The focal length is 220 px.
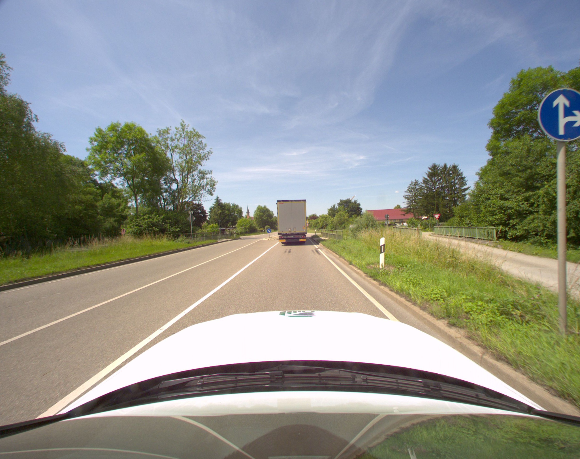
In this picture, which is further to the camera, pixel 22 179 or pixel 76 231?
pixel 76 231

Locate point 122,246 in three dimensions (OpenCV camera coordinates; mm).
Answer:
(-11072, 1188, 13981)

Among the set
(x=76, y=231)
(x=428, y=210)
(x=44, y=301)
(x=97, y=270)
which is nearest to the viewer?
(x=44, y=301)

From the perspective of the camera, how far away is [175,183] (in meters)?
31.1

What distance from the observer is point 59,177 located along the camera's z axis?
668 inches

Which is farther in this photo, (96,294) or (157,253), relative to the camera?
(157,253)

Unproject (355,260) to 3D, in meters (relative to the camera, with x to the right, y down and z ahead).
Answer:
(2.36, 1.23, 8.30)

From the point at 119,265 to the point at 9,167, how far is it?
1119cm

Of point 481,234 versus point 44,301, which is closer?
point 44,301

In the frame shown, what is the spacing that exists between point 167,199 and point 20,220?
1645 cm

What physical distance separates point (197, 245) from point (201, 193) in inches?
703

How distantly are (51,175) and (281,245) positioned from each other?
17.1 metres

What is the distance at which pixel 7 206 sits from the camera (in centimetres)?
1372

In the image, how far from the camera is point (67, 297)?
5215 millimetres

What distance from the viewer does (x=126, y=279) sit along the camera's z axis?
7020 millimetres

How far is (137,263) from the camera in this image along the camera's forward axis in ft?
35.0

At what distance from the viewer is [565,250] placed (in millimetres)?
11705

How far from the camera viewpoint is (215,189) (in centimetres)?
3564

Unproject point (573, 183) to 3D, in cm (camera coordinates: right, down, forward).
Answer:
(1503, -235, 1168)

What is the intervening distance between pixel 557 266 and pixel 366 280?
8.99 m

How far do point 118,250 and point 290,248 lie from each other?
35.9 ft

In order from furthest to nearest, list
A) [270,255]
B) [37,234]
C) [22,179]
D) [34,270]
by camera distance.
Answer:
[37,234], [22,179], [270,255], [34,270]

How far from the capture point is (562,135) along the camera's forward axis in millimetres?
2487
